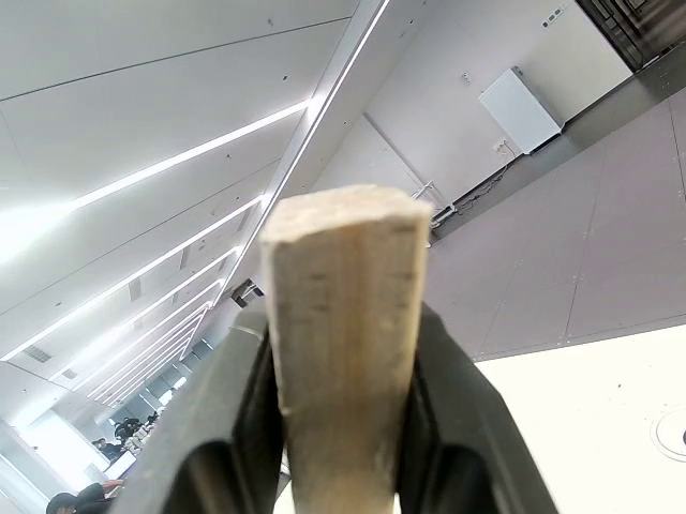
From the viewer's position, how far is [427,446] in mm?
54

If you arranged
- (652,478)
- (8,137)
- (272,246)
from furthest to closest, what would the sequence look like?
(8,137) > (652,478) > (272,246)

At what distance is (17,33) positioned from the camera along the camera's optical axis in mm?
1152

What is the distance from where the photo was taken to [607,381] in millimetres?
353

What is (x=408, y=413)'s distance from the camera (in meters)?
0.062

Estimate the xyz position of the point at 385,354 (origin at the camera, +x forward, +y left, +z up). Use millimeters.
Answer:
(58, -8, -14)

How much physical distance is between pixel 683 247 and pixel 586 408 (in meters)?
1.249

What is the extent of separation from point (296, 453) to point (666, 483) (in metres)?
0.344

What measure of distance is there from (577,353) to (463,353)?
1.479ft

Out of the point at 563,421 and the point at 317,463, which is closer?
the point at 317,463

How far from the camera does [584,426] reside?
335mm

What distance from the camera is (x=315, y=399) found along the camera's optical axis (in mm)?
60

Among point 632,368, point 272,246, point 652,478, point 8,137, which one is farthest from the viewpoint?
point 8,137

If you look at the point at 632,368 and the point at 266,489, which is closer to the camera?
the point at 266,489

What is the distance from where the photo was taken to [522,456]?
5.3 centimetres

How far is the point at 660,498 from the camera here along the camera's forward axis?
24.1cm

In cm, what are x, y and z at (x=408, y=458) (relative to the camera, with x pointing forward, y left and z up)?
(6.2, -1.3, -3.5)

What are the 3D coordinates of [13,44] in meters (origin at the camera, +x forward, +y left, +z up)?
(1.162, 1.229, 0.863)

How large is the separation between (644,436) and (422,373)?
1.187 feet

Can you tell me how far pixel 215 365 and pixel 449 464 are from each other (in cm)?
4.5

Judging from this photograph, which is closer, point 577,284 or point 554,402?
point 554,402

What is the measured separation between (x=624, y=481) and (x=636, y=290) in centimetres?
119.7

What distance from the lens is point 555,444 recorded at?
34.4 cm
